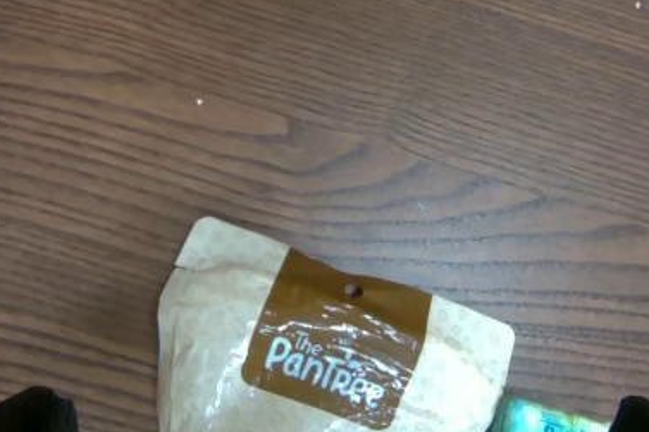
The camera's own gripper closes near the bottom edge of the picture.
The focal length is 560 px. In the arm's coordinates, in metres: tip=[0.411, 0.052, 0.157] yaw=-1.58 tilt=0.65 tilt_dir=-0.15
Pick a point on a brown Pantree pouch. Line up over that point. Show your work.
Brown Pantree pouch: at (333, 370)
Where the gripper would land: (300, 366)
Offset right in the picture: about 0.014 m
Offset up in the picture: about -0.002 m
Picture right, in the arm's axes = (cos(yaw), sin(yaw)) = (cos(-1.58), sin(-1.58)) = (-0.009, -1.000)
Picture up, in the arm's axes = (-sin(yaw), cos(yaw)) = (1.000, -0.009)
Move = offset right * picture right + offset up * picture up = 0.014 * (-0.009, -1.000) + (-0.002) * (1.000, -0.009) = (-0.002, -0.014) m
Goal = tip + move = (0.411, 0.052) + (-0.002, -0.014) = (0.409, 0.038) m
Length of the move = sqrt((-0.002)^2 + (-0.014)^2) = 0.014 m
Already lined up (within 0.02 m)? 0.014 < 0.02, so yes
